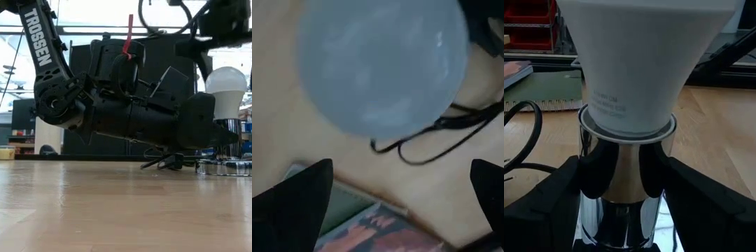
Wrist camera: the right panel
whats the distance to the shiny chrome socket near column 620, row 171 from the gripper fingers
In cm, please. Roughly 2.4 cm.
